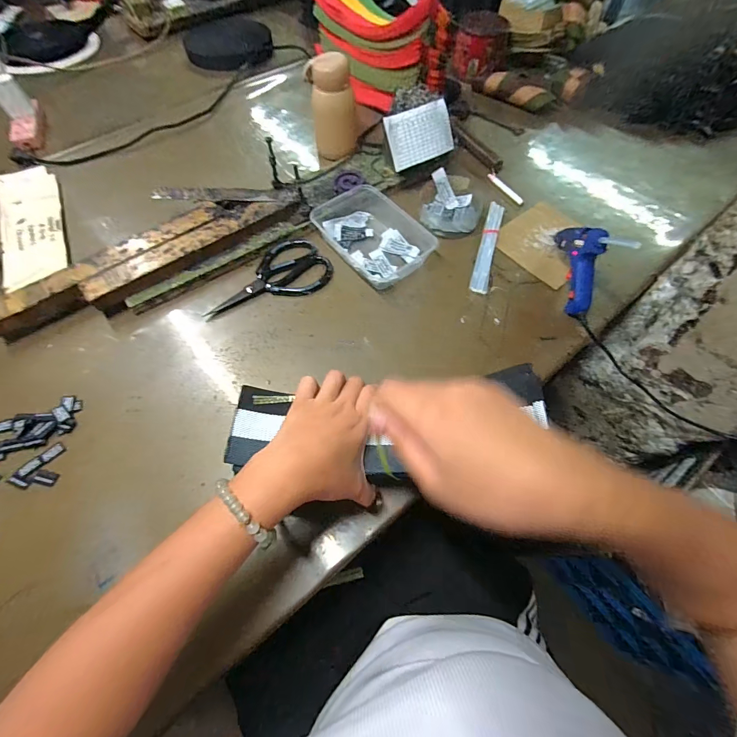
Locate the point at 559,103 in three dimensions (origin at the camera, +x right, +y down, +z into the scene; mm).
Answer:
(391, -541, 728)

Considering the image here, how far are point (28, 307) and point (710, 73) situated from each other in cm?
119.4

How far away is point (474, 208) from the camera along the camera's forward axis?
57.2cm

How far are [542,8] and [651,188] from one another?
50.4cm

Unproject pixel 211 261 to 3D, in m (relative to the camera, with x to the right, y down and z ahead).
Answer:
(-0.224, -0.152, 0.508)

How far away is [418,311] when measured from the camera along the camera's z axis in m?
0.494

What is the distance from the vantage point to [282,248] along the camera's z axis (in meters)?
0.541

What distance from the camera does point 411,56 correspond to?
606 millimetres

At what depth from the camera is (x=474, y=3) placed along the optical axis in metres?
0.850

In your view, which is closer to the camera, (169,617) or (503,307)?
(169,617)

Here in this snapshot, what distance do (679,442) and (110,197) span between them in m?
0.999

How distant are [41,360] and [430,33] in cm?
77.4

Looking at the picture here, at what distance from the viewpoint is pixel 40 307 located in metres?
0.460

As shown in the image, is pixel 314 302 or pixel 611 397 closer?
pixel 314 302

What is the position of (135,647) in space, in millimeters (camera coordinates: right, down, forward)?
(-133, 159, 203)

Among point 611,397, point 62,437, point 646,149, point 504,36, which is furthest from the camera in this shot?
point 504,36

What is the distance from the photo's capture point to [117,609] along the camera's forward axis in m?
0.208

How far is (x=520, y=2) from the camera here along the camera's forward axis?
2.569 ft

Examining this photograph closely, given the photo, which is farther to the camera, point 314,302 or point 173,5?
point 173,5

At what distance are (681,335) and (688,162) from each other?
0.431 m

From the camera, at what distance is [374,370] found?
45.6 centimetres

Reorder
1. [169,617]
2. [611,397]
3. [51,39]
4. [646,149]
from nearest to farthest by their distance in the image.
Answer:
[169,617] < [611,397] < [646,149] < [51,39]

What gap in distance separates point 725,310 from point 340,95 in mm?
624
